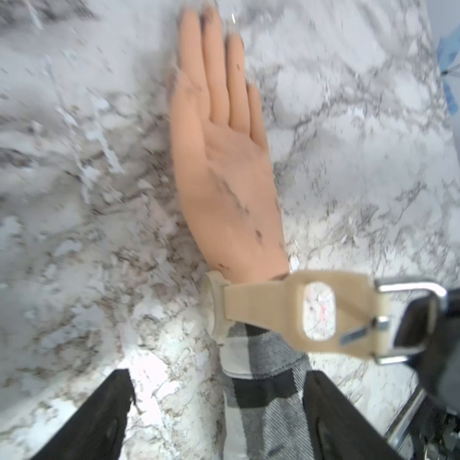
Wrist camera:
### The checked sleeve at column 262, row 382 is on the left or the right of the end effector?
Right

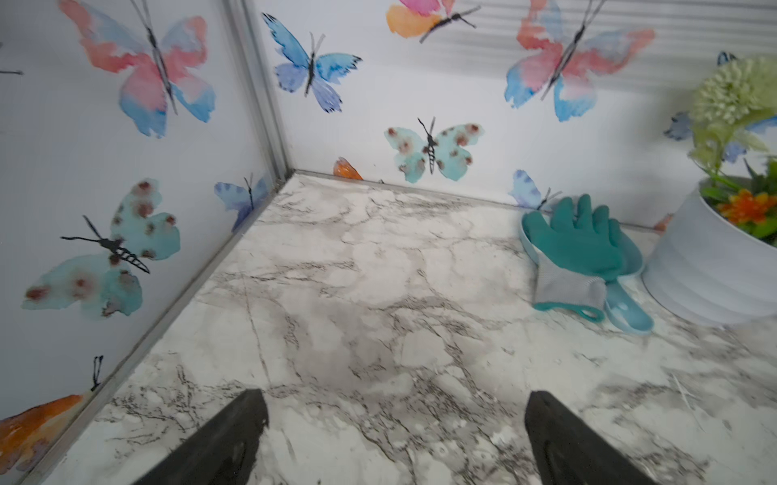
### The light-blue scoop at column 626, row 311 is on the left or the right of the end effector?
Right

